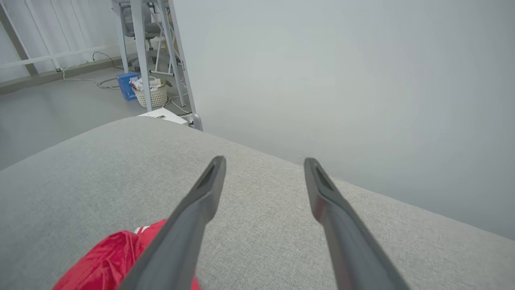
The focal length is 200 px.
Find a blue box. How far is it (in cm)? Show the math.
Pixel: (124, 77)
Endpoints: (126, 73), (132, 99)
Span in the image = sqrt((132 - 126)^2 + (99 - 73)^2) = 27 px
Real span: about 22.3 cm
Distance from the camera = focal length * real span / span in the image = 200 * 22.3 / 27 = 165.2 cm
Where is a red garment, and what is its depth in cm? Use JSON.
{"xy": [99, 271], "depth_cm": 17.8}
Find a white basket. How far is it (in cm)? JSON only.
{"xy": [158, 95], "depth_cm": 150.4}
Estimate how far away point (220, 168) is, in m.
0.097
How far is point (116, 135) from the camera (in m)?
0.495
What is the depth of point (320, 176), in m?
0.092
